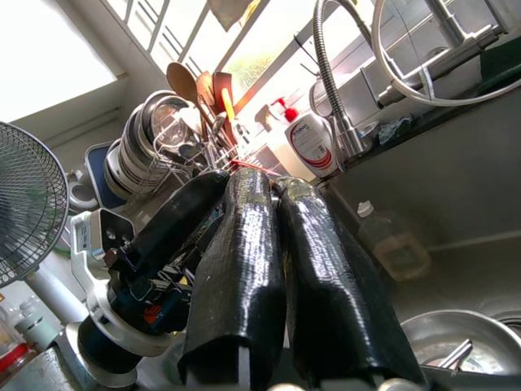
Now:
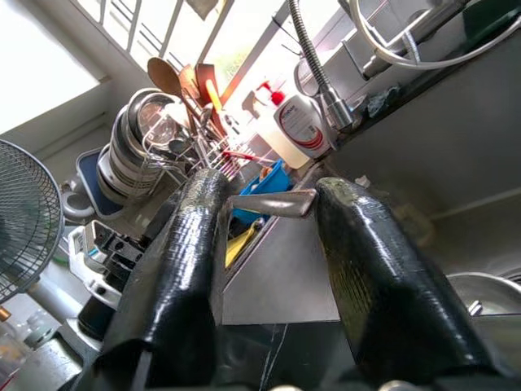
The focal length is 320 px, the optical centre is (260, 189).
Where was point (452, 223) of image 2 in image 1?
[450, 257]
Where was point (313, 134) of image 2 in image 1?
[322, 154]
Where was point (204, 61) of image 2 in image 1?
[222, 70]
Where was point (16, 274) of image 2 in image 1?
[16, 261]
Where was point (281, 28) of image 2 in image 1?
[301, 47]
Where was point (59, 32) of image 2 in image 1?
[84, 25]
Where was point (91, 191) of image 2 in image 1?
[97, 183]
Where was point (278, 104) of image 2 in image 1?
[290, 121]
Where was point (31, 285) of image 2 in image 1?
[29, 273]
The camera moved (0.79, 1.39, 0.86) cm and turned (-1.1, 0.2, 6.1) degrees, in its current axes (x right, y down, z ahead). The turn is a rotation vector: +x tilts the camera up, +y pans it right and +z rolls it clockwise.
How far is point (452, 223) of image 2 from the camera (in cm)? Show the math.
In image 1: (450, 257)
Lens distortion: small
With the camera's turn undone = (450, 257) rotated by (1.1, -0.2, -6.1) degrees = (454, 230)
Parallax in y = 230 - 223 = 7 px, too small to triangulate
Estimated depth ≈ 57.2 cm
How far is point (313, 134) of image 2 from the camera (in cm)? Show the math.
In image 1: (322, 154)
Lens distortion: small
With the camera's turn undone = (322, 154) rotated by (1.1, -0.2, -6.1) degrees = (317, 141)
Parallax in y = 141 - 134 = 7 px, too small to triangulate
Estimated depth ≈ 64.4 cm
